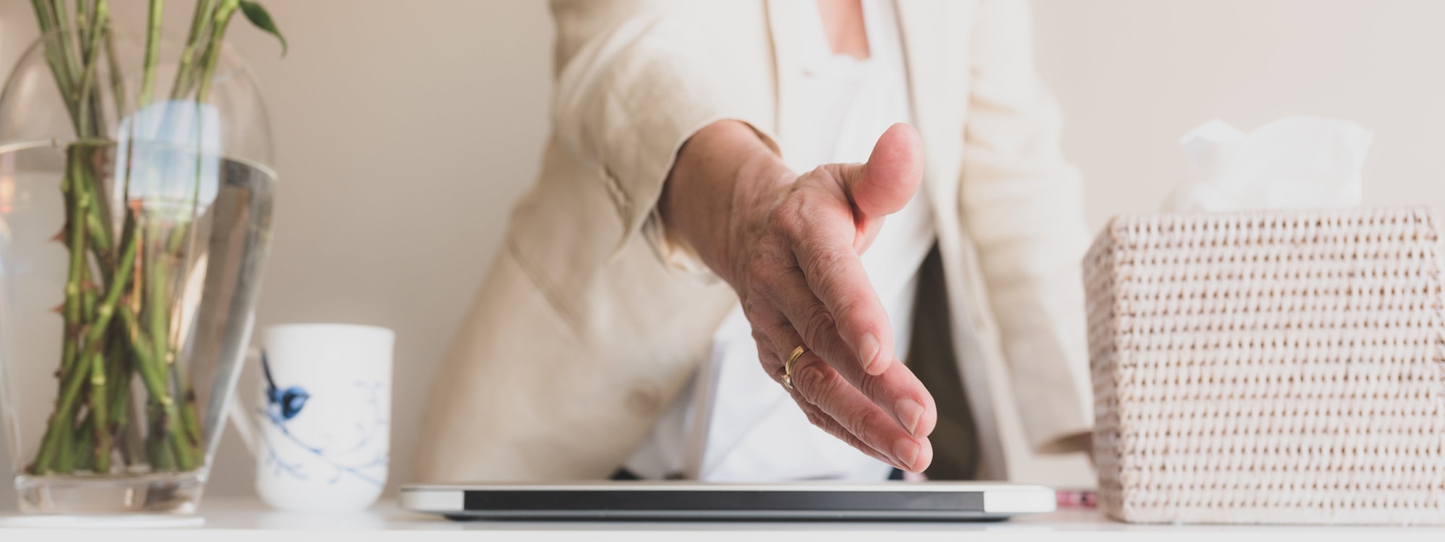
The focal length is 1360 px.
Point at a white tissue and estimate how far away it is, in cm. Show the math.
Position in the image: (1271, 166)
Opposite edges: (1175, 188), (1364, 155)
Size in the image = √((1364 − 1175)² + (188 − 155)²) = 192 px
True size ≈ 9.9 cm
Distance = focal length × true size ÷ size in the image = 1360 × 9.9 ÷ 192 = 70.1 cm
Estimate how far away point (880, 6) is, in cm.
102.2
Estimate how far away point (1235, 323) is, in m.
0.64
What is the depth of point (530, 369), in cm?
97.0
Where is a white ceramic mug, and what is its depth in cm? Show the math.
Position in the image: (321, 416)
Opposite edges: (311, 510), (329, 324)
Size in the image = √((329 − 311)² + (510 − 324)²) = 187 px
True size ≈ 10.6 cm
Distance = focal length × true size ÷ size in the image = 1360 × 10.6 ÷ 187 = 77.1 cm
